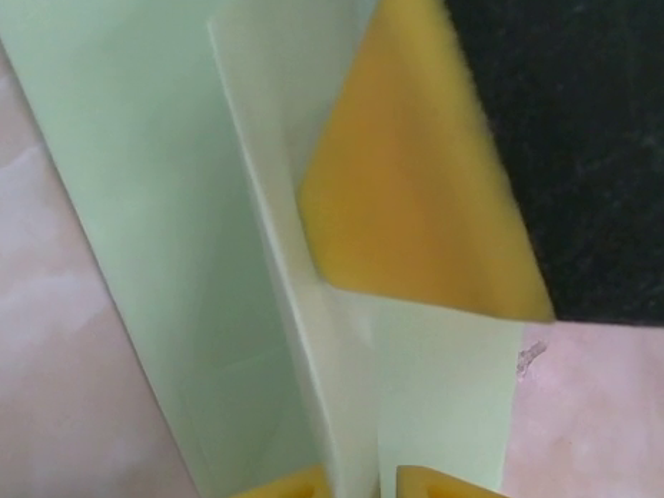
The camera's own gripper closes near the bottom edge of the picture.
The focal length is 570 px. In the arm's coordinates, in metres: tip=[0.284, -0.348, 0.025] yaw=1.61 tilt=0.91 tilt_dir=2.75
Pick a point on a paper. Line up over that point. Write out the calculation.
Paper: pixel (408, 382)
Going straight down, the gripper lands at: (373, 492)
Gap right in the image ≈ 0.012 m
Gap up in the image ≈ 0.021 m
Image right, in the arm's axes = (cos(yaw), sin(yaw)) = (cos(1.61), sin(1.61)) = (-0.039, 0.999)
Image up, in the arm's axes = (-sin(yaw), cos(yaw)) = (-0.999, -0.039)
Move = gap right * image right + gap up * image up = 0.012 * (-0.039, 0.999) + 0.021 * (-0.999, -0.039) = (-0.021, 0.011) m
New position = tip + move = (0.284, -0.348) + (-0.021, 0.011) = (0.263, -0.337) m
Length of the move = sqrt((-0.021)^2 + 0.011^2) = 0.024 m
Lined up already (within 0.02 m)? 0.024 >= 0.02, so no
